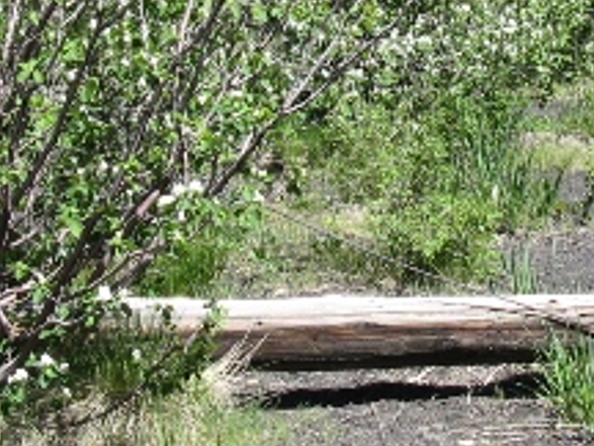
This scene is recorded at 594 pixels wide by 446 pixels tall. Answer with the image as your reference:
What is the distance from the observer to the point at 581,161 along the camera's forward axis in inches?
434

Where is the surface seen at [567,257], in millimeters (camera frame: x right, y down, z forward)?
(1303, 168, 8774)

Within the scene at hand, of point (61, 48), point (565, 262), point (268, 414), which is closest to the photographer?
point (61, 48)

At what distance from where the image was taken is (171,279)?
742 centimetres

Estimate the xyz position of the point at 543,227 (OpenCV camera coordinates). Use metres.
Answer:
(1.26, 0.02, 9.33)

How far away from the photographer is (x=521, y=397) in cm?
676

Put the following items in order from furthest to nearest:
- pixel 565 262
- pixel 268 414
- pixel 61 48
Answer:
pixel 565 262 > pixel 268 414 > pixel 61 48

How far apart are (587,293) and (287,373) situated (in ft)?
4.23

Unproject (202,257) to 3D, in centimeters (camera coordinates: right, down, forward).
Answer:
(-38, 14, 747)

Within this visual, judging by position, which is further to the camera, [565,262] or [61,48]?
[565,262]

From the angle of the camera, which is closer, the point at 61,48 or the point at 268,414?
the point at 61,48

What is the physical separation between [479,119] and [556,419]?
372cm

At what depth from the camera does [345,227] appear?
8.93 metres

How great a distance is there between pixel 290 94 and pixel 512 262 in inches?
103

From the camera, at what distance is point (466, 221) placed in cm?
795

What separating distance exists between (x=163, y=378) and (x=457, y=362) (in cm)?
113

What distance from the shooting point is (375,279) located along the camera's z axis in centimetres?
804

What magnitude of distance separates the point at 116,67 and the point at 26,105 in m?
0.28

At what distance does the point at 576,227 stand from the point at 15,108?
14.8 ft

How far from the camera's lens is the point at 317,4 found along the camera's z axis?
5.98m

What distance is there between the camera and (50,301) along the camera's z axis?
533cm

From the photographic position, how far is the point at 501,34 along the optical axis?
8997mm
